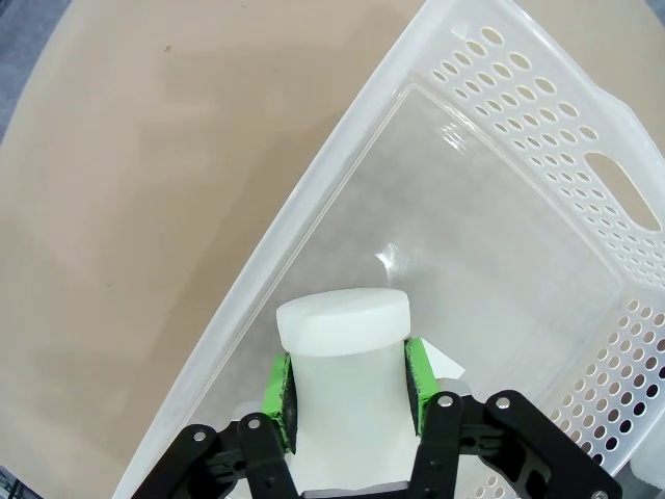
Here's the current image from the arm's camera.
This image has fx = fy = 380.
The distance between the lens and point <301, 155> is 163 millimeters.
The distance between the lens and point <231, 353> is 186 millimeters.
The distance between the lens and point <444, 222> is 174 millimeters.
The distance between the lens and point <249, 111> is 157 millimeters.
The distance between the lens and point <17, 136> is 149 millimeters.
The distance between the lens and point <220, 41> is 148 millimeters.
Point <277, 291> sits 179 millimeters from the camera.
